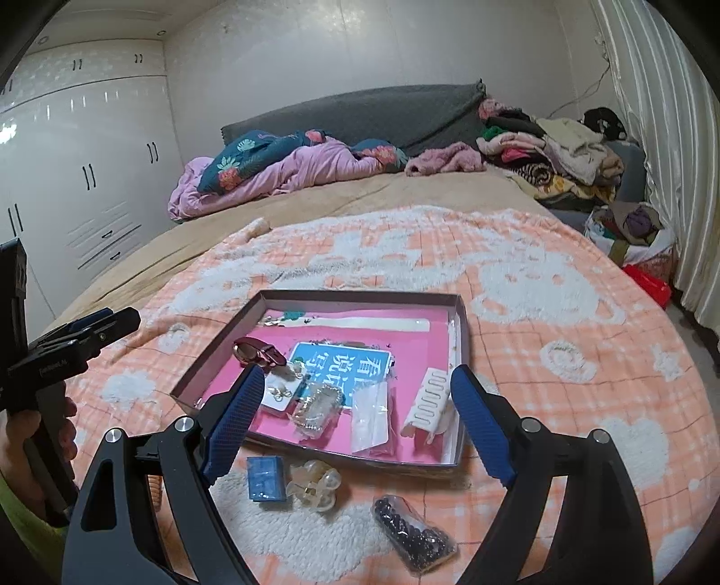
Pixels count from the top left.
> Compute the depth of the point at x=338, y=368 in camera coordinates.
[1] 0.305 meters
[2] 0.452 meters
[1] 0.305 meters
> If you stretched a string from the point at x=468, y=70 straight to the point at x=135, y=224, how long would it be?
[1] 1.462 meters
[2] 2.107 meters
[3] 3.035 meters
[3] 3.035 meters
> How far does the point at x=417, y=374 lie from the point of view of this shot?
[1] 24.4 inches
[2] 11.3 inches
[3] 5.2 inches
[2] 11.3 inches
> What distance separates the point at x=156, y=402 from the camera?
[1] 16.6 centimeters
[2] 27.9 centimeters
[2] 27.9 centimeters
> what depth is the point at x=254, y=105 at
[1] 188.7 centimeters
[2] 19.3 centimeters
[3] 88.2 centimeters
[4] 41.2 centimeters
[1] 188.7 centimeters
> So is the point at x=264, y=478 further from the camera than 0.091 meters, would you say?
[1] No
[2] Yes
[2] Yes
